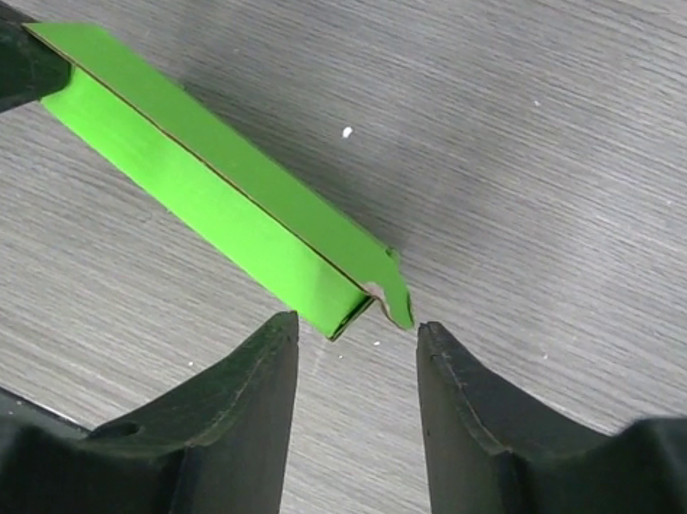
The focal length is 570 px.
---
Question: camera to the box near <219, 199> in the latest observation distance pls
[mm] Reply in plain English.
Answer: The camera is 175 millimetres from the box near <219, 199> in the latest observation.

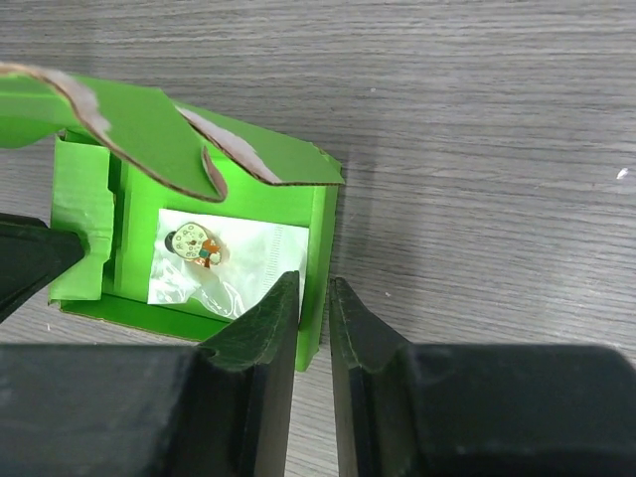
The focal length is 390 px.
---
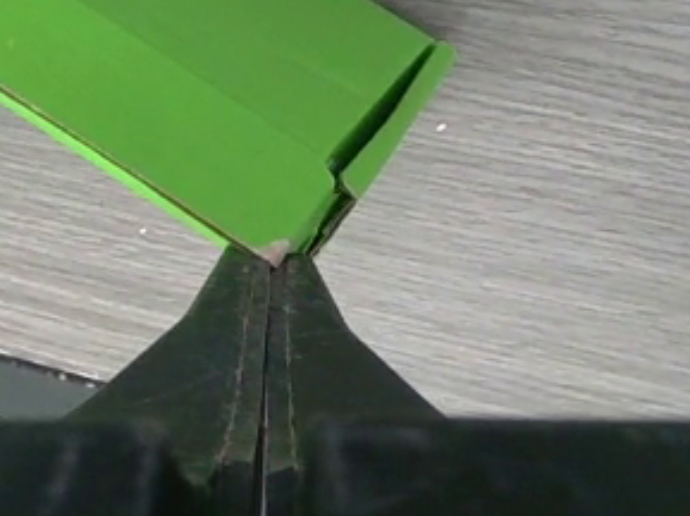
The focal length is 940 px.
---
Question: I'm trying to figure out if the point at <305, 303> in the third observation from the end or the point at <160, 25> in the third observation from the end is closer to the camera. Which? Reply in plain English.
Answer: That would be the point at <305, 303> in the third observation from the end.

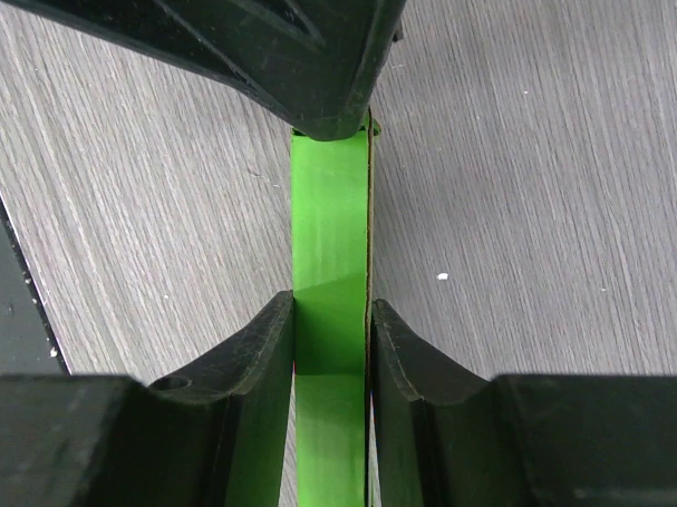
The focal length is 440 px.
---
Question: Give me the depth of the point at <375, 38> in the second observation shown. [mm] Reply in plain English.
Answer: Somewhere near 153 millimetres.

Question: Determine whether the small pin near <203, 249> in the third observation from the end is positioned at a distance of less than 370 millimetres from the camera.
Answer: yes

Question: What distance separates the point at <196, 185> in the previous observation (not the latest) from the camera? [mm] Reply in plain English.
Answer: About 140 millimetres.

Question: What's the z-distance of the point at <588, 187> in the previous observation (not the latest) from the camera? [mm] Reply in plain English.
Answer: 235 millimetres or so.

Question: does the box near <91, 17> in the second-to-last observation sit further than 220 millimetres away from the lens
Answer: no

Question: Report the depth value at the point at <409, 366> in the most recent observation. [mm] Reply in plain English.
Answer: I'd estimate 86 millimetres.

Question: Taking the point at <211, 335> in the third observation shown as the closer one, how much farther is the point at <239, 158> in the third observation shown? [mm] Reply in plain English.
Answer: About 40 millimetres further away.

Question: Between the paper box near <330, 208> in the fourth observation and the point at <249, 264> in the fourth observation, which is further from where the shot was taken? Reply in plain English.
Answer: The point at <249, 264> in the fourth observation, by depth.

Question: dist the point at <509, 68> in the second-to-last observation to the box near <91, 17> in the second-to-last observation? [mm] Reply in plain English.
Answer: The distance is about 110 millimetres.

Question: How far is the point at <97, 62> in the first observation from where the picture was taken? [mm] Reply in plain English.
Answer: 169 millimetres, roughly.

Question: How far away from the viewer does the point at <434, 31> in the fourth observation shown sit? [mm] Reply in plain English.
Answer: About 200 millimetres from the camera.

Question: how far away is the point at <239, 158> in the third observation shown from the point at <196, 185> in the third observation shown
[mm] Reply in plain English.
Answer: Roughly 10 millimetres.

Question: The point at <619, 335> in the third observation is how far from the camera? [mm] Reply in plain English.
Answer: Around 252 millimetres.

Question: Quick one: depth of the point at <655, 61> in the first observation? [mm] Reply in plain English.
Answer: Maybe 226 millimetres.

